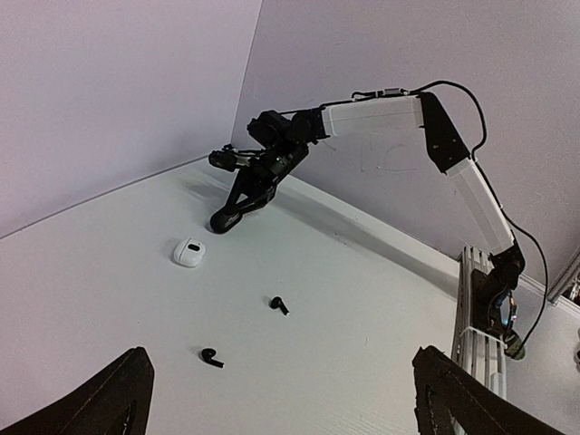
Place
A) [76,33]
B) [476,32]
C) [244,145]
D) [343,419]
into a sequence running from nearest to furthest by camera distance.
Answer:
1. [343,419]
2. [76,33]
3. [476,32]
4. [244,145]

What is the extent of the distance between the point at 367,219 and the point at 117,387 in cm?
71.5

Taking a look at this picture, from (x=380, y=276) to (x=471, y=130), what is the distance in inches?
15.91

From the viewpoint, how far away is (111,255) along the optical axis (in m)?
0.44

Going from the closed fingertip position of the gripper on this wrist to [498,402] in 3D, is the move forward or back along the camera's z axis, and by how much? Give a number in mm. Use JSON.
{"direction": "back", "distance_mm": 39}

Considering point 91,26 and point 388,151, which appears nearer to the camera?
point 91,26

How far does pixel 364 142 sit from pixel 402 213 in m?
0.21

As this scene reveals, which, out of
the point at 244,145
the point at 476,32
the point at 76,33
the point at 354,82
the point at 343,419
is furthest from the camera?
the point at 244,145

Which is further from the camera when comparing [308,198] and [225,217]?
[308,198]

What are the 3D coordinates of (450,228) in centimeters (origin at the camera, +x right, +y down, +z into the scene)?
(43.4, 4.2, 70.9)

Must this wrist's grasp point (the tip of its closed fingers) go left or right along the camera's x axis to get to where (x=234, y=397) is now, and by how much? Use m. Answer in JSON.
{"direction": "left", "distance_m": 0.053}

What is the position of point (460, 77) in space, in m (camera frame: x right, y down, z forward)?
(0.405, -0.304, 0.571)

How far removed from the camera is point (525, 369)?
394 mm

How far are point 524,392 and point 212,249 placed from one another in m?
0.61

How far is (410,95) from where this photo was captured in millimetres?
446

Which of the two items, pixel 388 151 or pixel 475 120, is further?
pixel 388 151

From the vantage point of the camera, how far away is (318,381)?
347 millimetres

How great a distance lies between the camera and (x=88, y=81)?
0.44 metres

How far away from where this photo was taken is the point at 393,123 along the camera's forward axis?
47.2cm

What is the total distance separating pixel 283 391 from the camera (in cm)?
32.6

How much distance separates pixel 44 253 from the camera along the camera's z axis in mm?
392

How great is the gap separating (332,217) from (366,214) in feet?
0.38

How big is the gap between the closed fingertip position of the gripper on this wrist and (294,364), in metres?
0.30

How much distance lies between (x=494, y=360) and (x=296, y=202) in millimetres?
538

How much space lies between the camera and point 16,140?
365 millimetres

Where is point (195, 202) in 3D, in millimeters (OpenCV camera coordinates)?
(-177, -20, 619)

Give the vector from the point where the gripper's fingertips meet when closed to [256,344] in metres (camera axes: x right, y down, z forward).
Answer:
(-0.031, 0.120, 0.284)
